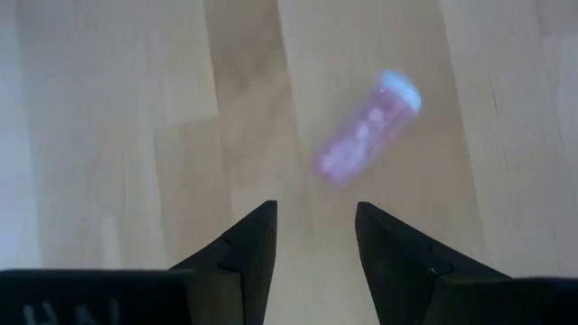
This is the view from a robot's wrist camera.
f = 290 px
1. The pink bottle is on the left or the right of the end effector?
right
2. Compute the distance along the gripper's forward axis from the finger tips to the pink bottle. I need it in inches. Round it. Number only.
3
